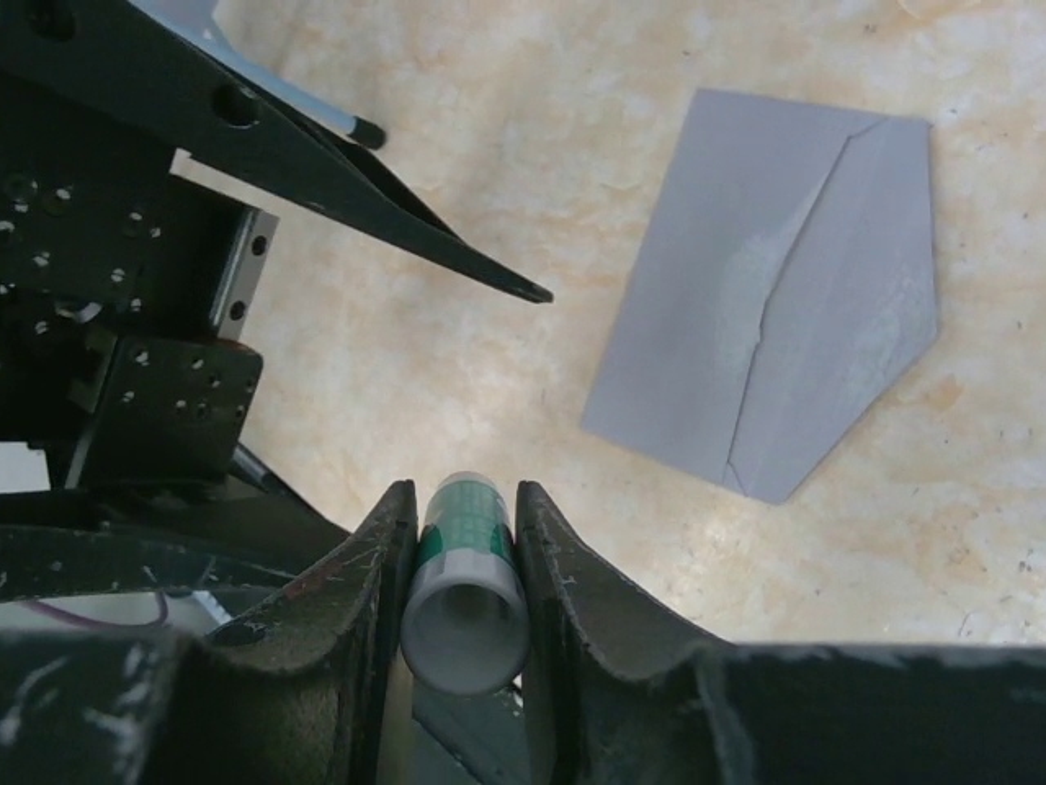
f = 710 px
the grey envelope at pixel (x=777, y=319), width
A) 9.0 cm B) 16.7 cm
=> B
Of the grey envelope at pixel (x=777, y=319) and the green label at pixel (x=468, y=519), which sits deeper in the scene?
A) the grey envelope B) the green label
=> A
